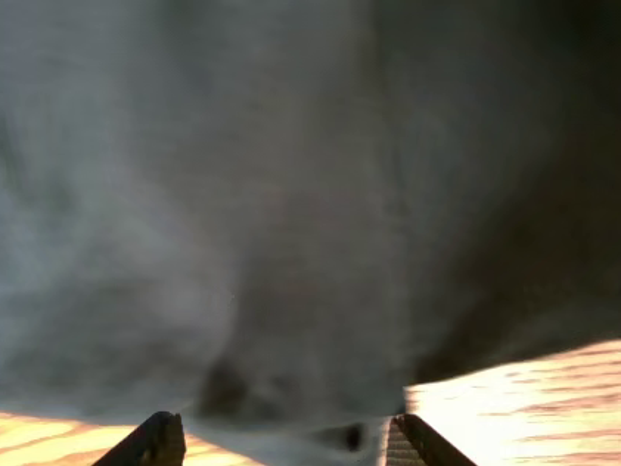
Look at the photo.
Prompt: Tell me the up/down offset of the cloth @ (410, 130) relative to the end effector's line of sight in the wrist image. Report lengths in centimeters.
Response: Approximately 5.5 centimetres up.

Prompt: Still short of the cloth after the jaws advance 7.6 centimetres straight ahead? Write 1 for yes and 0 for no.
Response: 0

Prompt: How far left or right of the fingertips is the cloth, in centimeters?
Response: About 2.7 centimetres to the right, I think.

